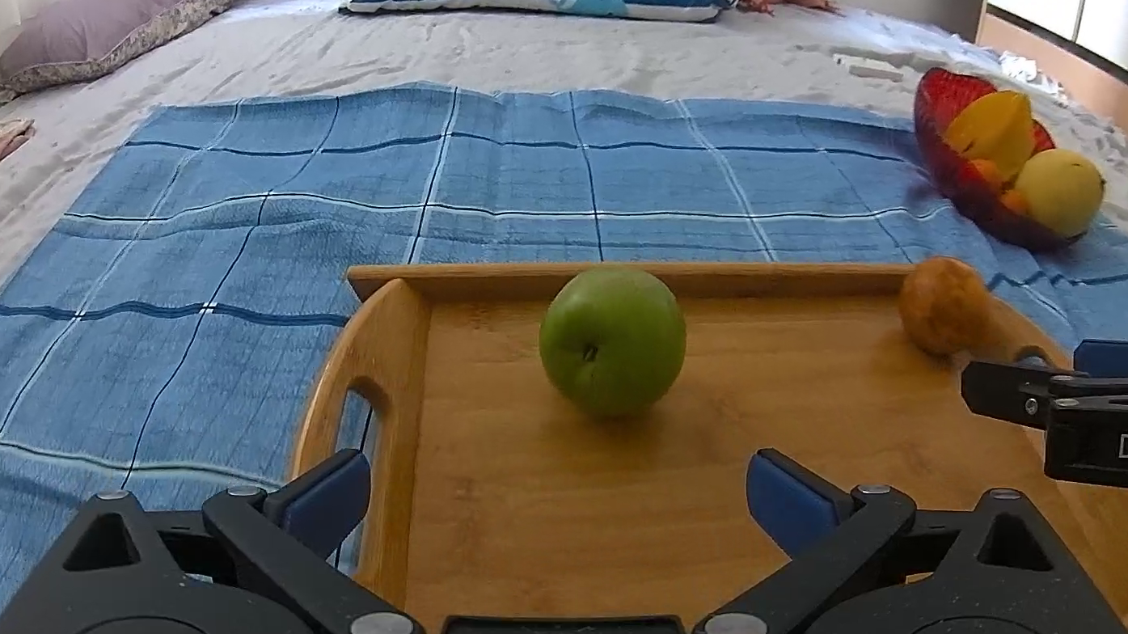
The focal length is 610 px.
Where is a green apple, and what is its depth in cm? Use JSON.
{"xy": [612, 336], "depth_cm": 22.0}
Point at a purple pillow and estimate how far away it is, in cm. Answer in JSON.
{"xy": [90, 33], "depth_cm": 76.2}
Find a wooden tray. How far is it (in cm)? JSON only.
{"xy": [509, 504], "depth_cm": 21.3}
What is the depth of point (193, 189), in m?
0.380
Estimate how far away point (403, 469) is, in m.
0.218
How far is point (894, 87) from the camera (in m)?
0.757
